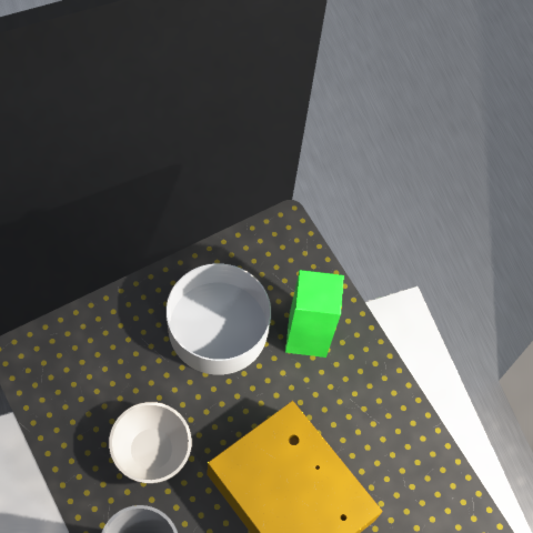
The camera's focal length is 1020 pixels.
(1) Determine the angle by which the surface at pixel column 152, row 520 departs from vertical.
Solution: 6 degrees
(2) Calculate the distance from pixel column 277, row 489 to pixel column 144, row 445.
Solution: 151 mm
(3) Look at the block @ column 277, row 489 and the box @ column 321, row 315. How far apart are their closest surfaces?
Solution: 69 mm
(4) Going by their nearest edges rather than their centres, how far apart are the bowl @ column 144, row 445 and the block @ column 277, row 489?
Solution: 22 mm
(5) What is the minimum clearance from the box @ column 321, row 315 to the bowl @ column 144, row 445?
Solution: 137 mm
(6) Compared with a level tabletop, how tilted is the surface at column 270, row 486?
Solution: 0 degrees
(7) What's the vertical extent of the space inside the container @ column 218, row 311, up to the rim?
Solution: 46 mm
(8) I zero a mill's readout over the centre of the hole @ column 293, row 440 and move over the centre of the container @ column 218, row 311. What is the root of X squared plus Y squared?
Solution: 158 mm
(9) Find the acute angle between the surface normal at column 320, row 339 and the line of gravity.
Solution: 90 degrees
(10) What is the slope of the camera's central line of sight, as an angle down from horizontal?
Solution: 65 degrees
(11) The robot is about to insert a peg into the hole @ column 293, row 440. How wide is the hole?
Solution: 11 mm
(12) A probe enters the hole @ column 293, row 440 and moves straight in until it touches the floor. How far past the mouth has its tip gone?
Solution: 10 mm
